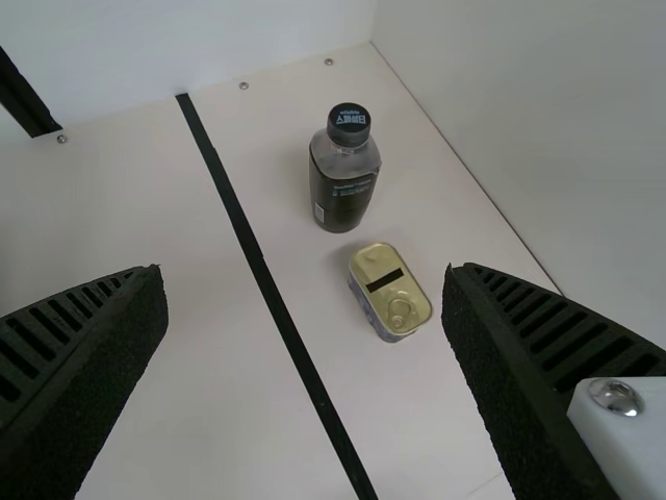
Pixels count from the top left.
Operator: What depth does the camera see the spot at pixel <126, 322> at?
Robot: It's roughly 9.2 cm from the lens.
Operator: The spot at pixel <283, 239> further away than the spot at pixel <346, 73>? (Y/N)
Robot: N
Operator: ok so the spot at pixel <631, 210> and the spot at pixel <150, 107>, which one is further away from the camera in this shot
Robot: Probably the spot at pixel <150, 107>.
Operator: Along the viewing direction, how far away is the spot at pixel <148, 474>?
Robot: 37.7 cm from the camera.
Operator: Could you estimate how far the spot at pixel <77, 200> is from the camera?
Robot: The spot at pixel <77, 200> sits about 50.3 cm away.
